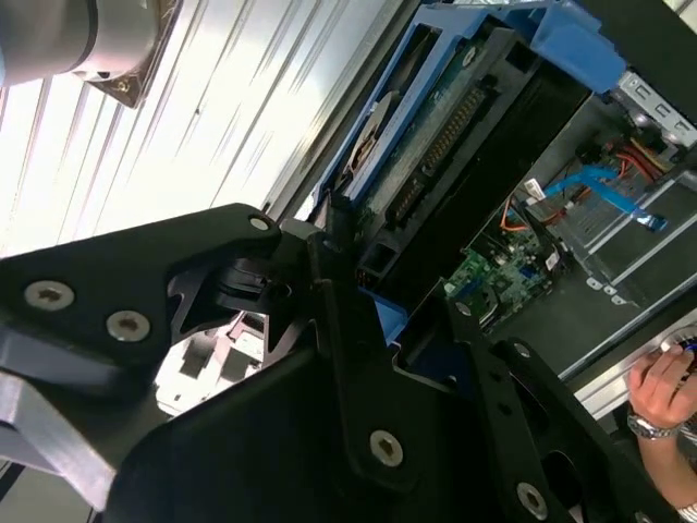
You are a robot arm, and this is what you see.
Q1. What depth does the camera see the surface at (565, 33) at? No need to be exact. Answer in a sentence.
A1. The camera sees the surface at (565, 33) at a depth of 9 centimetres.

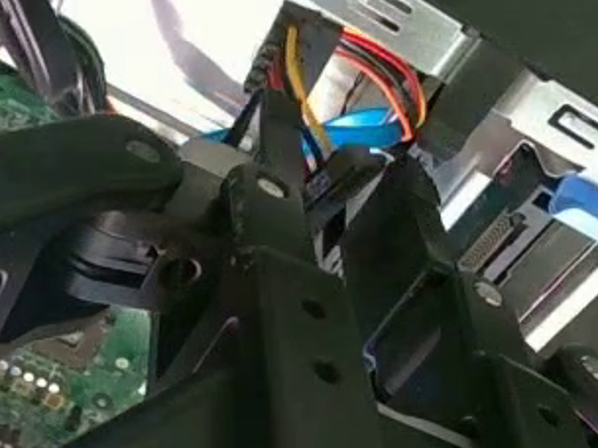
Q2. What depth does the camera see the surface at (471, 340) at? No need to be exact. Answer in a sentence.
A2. The camera sees the surface at (471, 340) at a depth of 11 centimetres.

